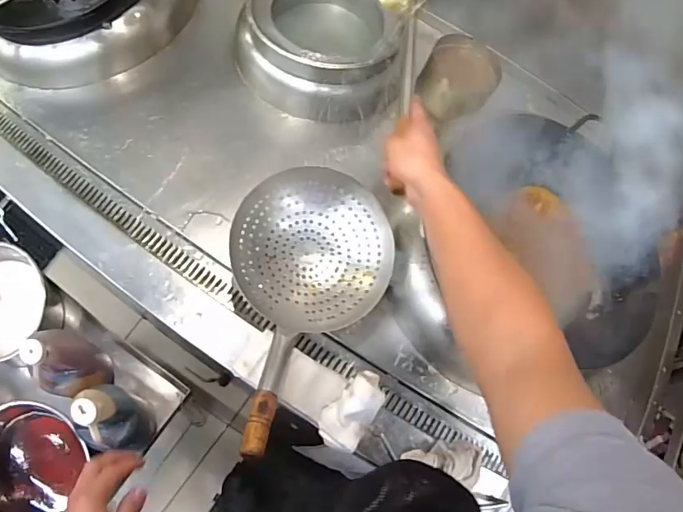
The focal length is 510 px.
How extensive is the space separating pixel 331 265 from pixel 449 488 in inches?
18.10

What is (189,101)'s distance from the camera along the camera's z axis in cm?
93.2

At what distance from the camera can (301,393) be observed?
0.726 meters

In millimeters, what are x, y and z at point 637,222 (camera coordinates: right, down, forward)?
(508, -46, 760)

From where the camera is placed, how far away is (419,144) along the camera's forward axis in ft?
1.866

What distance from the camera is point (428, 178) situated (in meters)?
0.551

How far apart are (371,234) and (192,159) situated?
1.196ft

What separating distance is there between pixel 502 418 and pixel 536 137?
2.025 feet

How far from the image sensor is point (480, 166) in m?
0.820

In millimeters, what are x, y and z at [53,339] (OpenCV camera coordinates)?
(-341, 107, 533)

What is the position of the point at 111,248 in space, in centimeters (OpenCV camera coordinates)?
(-35.9, -0.7, 73.6)

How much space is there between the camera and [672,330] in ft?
3.055

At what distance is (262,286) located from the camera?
30.78 inches

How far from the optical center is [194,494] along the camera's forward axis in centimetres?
133.0

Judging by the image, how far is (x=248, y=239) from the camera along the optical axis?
783 mm
